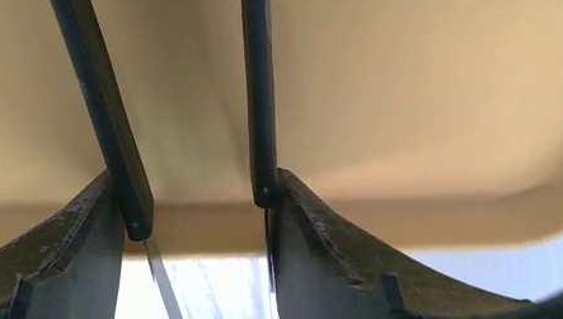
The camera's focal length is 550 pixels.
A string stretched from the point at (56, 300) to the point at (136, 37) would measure 0.084 m.
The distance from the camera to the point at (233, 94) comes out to 0.149 m.
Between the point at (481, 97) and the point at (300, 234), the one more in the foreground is the point at (300, 234).
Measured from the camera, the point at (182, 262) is 0.165 m away.
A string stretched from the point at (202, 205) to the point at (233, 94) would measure 0.033 m.
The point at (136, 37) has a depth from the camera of 0.138 m.
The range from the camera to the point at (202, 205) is 0.156 m.
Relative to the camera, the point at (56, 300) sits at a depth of 0.072 m.
